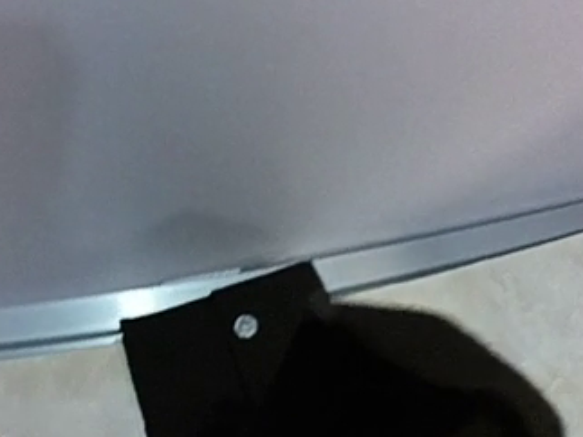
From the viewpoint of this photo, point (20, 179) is 8.0 inches away.
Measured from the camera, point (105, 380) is 11.0 inches away.
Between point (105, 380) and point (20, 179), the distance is 4.7 inches.
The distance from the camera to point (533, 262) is 14.9 inches.
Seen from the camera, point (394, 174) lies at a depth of 11.3 inches.
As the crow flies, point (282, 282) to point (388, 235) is 2.8 inches.
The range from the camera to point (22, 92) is 6.6 inches.
